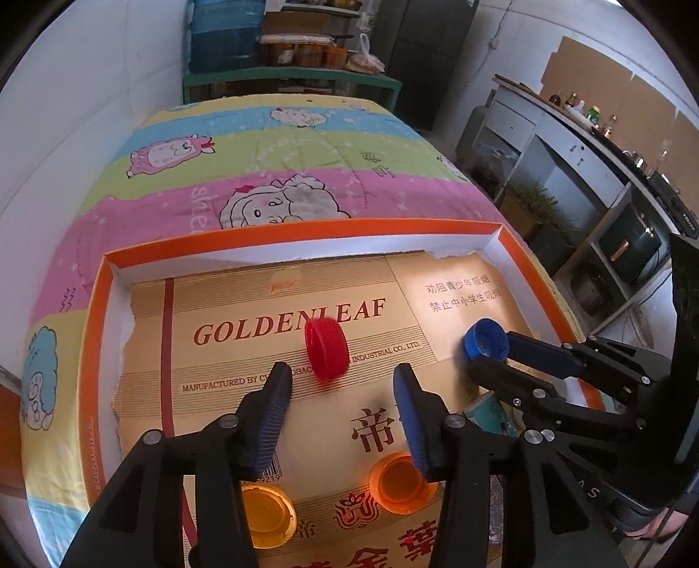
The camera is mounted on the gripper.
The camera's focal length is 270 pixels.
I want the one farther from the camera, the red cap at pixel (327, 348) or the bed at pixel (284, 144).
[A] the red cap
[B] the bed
B

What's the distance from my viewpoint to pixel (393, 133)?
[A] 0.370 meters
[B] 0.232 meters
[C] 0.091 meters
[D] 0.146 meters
A

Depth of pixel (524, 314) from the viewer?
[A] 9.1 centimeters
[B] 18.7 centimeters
B

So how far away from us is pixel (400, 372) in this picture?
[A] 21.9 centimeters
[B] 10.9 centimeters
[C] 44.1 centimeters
B

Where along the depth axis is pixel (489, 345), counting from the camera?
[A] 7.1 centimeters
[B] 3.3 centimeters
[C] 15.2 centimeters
C

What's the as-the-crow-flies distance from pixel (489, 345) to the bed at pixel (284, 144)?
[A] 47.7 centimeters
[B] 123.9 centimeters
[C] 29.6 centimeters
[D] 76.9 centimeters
C

